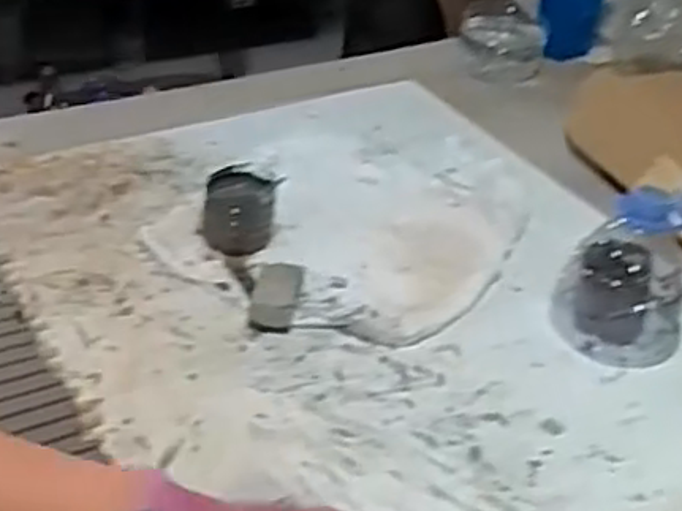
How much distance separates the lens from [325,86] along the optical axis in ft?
4.20

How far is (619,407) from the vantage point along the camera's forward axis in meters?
0.78

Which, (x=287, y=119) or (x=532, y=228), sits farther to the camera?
(x=287, y=119)

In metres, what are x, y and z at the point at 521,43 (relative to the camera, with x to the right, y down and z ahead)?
(0.232, -0.279, 1.296)

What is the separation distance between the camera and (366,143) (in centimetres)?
109.2

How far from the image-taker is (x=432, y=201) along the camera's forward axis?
0.96 meters

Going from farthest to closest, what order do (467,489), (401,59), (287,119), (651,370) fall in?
(401,59), (287,119), (651,370), (467,489)

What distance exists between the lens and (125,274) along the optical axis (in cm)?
85.8

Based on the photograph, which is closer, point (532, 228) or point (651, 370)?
point (651, 370)

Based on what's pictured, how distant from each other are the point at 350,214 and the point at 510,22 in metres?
0.49

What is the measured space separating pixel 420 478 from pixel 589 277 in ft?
0.77

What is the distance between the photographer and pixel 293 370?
0.78 m

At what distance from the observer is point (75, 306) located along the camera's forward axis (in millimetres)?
819

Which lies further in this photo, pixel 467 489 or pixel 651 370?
pixel 651 370

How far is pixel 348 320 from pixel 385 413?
10.0cm

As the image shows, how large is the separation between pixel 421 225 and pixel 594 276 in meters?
0.18

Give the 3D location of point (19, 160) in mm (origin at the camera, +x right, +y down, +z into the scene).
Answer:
(-348, -103, 1021)

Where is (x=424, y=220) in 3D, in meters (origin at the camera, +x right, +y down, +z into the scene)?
(0.078, -0.035, 0.948)

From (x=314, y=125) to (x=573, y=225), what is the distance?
0.31m

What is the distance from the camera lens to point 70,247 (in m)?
0.90

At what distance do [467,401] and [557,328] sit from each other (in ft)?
0.42

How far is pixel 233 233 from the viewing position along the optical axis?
35.22 inches

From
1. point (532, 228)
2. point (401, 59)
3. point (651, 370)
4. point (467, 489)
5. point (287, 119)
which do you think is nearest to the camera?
point (467, 489)
